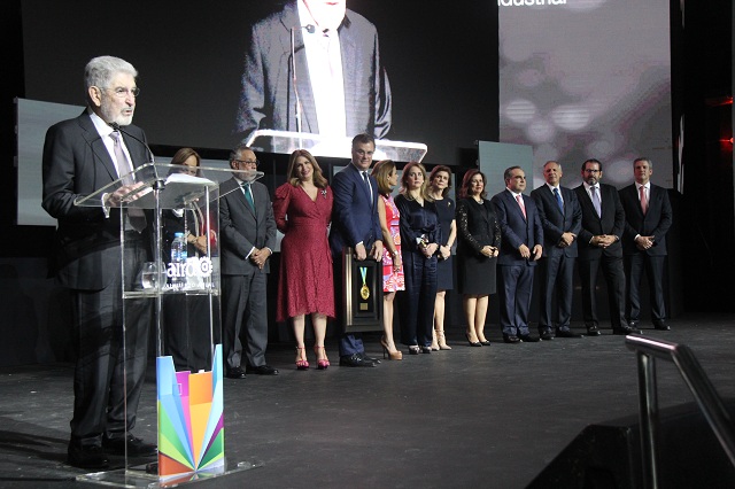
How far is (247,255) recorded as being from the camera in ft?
20.4

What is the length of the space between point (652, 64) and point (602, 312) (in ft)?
9.48

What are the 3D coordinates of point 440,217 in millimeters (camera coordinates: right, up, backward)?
(597, 221, -7676)

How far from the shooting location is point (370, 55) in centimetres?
903

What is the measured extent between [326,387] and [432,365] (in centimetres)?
121

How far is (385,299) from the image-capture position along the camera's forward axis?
23.0ft

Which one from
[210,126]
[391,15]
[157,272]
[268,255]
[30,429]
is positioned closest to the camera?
[157,272]

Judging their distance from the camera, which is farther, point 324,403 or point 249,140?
point 249,140

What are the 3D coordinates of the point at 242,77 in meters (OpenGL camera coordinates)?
(-1.05, 1.40, -7.88)

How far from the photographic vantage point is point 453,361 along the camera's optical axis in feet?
21.7

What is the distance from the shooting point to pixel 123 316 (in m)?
3.25

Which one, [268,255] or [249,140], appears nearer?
[268,255]

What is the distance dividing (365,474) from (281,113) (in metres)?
5.43

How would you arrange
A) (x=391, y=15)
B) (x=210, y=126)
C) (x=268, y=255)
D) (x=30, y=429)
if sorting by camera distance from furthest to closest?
(x=391, y=15) > (x=210, y=126) > (x=268, y=255) > (x=30, y=429)

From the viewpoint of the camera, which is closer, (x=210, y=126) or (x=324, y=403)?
(x=324, y=403)

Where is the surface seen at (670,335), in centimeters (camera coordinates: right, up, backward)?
(267, -81, -828)

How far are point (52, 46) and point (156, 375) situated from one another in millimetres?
4347

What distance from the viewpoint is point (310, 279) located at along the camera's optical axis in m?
6.34

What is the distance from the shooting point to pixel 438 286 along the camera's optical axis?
7.69 metres

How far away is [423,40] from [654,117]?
295cm

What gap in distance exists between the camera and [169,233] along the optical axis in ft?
10.4

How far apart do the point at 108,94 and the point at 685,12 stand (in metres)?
10.2

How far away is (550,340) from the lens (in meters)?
8.20
